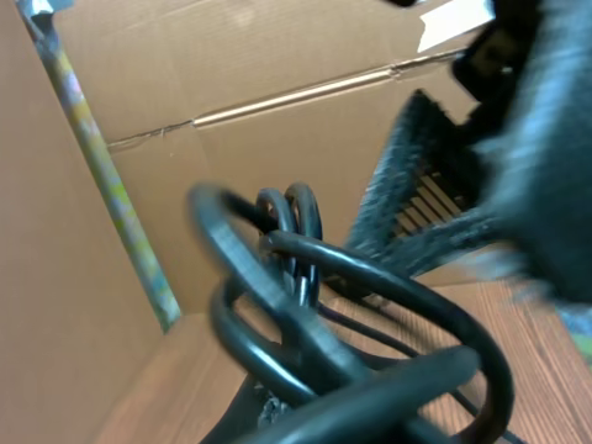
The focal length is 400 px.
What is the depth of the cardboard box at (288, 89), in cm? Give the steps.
Physical size ≈ 64.9 cm
Edge pixels: (118, 166), (424, 28)
Apparent size = √((424 − 118)² + (166 − 28)²) = 336 px
Distance from the camera = focal length × physical size / apparent size = 400 × 64.9 / 336 = 77.3 cm
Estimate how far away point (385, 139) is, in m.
0.71
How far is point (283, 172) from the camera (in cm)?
77.7
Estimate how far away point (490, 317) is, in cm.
70.4
